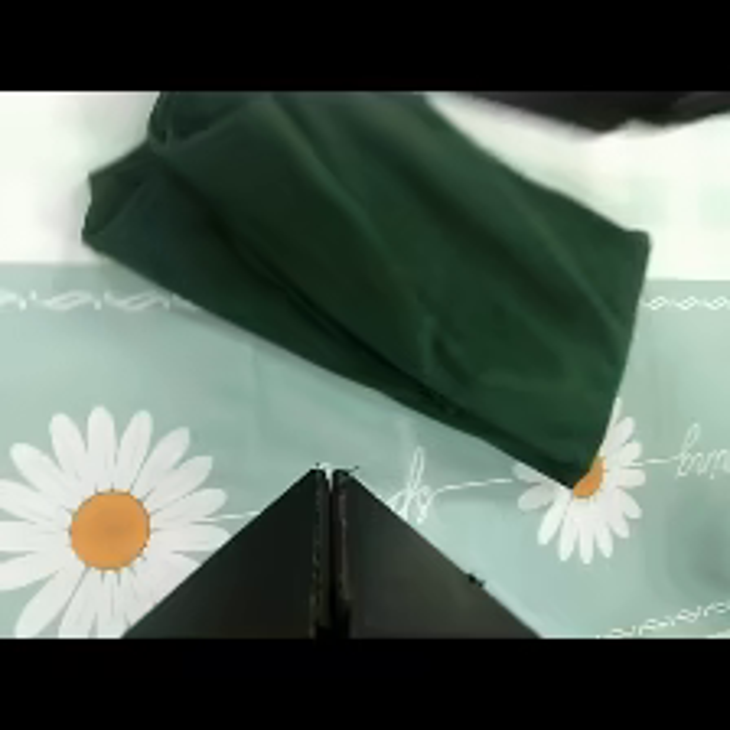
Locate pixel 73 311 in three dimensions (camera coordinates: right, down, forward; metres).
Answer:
(-0.129, -0.032, 0.379)

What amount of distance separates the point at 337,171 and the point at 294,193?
3.4 centimetres

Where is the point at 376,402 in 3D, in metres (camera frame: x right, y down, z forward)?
(0.021, 0.014, 0.454)

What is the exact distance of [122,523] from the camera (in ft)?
1.240

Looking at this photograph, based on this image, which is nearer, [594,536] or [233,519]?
[233,519]

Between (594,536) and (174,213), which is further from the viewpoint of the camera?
(594,536)

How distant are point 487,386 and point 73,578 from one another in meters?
0.252

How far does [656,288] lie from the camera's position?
57.7 centimetres

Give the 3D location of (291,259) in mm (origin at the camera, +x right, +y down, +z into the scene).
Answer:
(-26, -64, 425)

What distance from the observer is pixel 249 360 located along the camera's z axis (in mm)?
419

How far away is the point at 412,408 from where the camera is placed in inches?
18.31

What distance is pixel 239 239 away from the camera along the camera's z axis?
418mm

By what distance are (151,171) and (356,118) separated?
0.123 meters

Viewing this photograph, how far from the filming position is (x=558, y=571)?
1.659 ft

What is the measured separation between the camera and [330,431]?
0.438 meters

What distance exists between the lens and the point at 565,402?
0.488 metres

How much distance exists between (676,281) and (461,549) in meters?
0.277

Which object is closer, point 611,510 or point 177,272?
point 177,272

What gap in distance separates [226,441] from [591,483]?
260mm

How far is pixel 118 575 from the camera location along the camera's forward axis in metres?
0.375

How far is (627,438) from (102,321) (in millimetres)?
363
